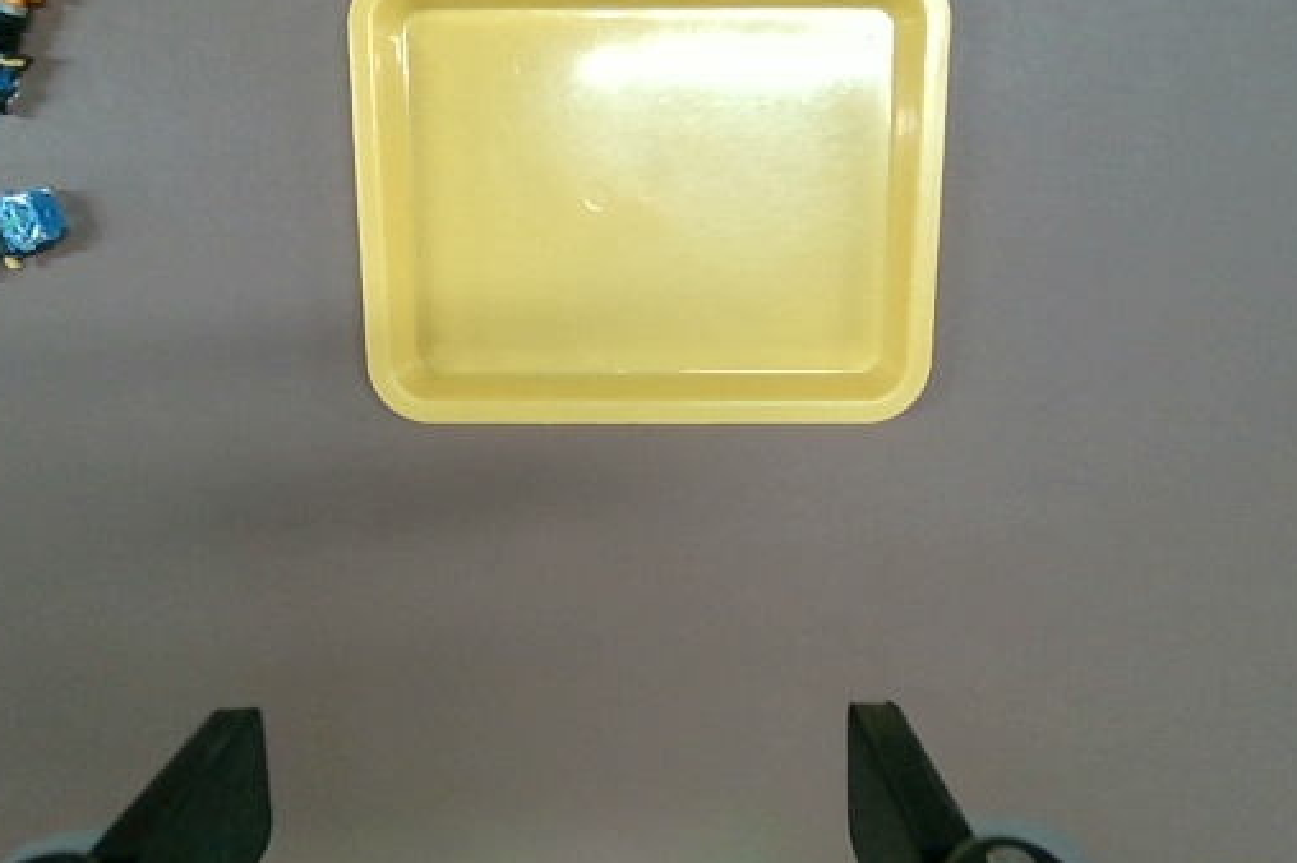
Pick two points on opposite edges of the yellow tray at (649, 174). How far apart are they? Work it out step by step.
Real span ~ 32.9 cm
Edge pixels: (358, 187), (938, 187)
Span in pixels = 938 - 358 = 580 px
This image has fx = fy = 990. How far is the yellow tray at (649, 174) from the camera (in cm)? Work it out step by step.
Depth = focal length * real span / span in pixels = 990 * 32.9 / 580 = 56.2 cm
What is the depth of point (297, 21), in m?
0.574
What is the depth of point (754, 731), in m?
0.657
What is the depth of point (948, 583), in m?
0.631
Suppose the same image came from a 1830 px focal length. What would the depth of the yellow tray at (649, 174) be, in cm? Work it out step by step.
Depth = focal length * real span / span in pixels = 1830 * 32.9 / 580 = 103.8 cm
